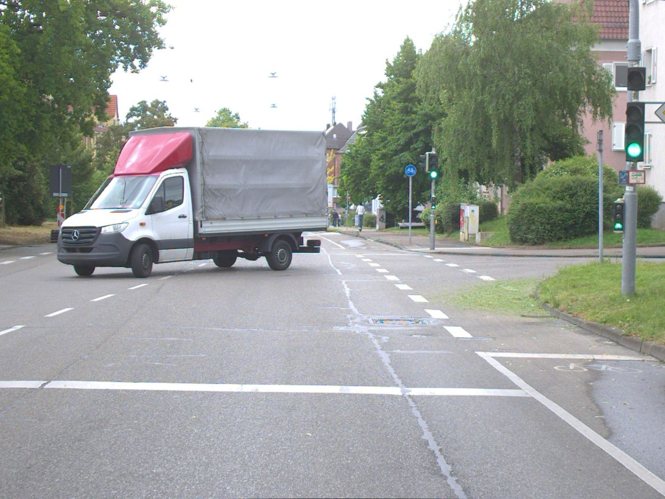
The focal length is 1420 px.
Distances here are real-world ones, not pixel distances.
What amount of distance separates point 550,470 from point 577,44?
48.1 metres

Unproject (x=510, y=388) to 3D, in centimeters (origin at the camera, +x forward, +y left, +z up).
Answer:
(1297, -162, -126)

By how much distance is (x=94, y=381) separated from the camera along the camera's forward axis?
12.8 metres

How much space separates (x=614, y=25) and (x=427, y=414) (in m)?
47.5

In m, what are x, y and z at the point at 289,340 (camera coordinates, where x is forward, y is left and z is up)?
(17.11, 0.51, -1.08)

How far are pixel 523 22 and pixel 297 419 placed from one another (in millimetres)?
44494

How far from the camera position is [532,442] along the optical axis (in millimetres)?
9848

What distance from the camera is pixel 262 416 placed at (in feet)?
35.7

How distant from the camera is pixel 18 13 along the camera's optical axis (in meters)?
47.3

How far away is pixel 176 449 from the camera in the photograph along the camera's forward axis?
931 cm

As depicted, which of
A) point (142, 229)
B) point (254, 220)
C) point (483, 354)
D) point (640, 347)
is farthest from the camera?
point (254, 220)

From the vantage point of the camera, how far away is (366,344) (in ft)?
55.1

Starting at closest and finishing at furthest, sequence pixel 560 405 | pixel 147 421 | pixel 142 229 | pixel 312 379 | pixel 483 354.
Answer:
1. pixel 147 421
2. pixel 560 405
3. pixel 312 379
4. pixel 483 354
5. pixel 142 229

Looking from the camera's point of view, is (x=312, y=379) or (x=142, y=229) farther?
(x=142, y=229)

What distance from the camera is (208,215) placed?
3058 centimetres

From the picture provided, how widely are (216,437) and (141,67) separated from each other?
43.1 meters

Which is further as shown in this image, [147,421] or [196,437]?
[147,421]

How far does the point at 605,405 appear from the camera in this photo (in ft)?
39.2

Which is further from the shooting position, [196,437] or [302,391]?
[302,391]

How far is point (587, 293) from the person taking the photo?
919 inches

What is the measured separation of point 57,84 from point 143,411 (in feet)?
128

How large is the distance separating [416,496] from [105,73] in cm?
4892

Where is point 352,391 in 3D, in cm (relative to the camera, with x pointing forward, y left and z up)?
(1240, -18, -123)
